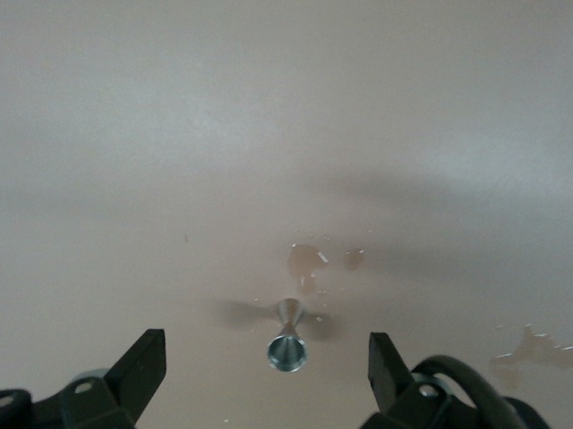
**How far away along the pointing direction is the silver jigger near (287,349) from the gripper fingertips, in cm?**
25.5 cm

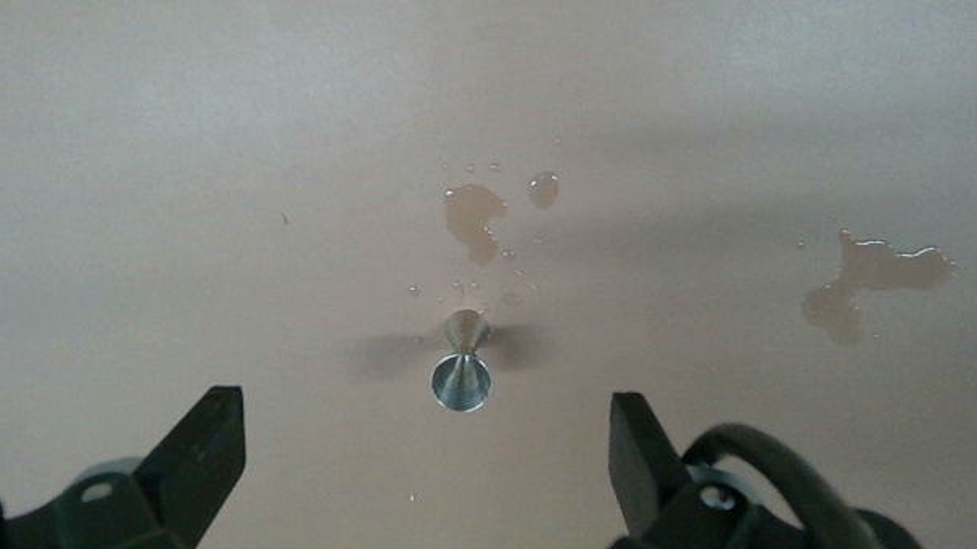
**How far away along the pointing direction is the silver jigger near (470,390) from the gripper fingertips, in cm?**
32.8 cm

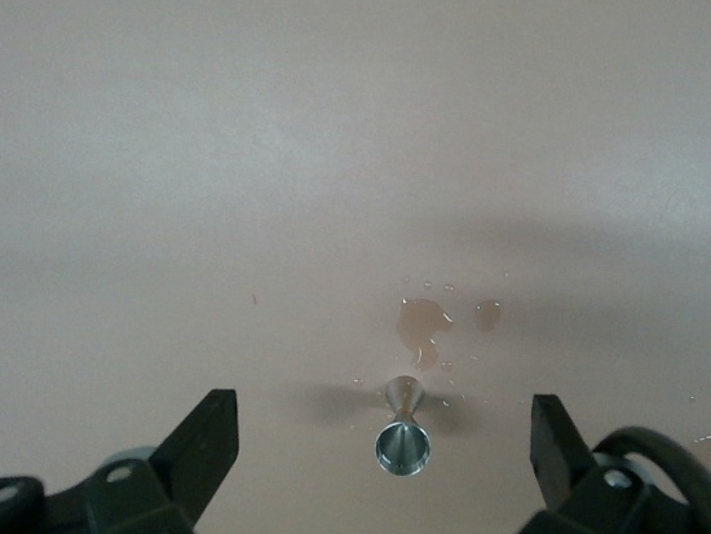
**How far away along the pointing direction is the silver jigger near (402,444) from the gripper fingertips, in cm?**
26.7 cm

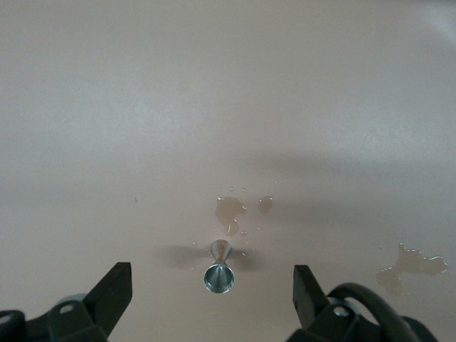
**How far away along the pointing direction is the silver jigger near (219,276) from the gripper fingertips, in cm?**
26.6 cm

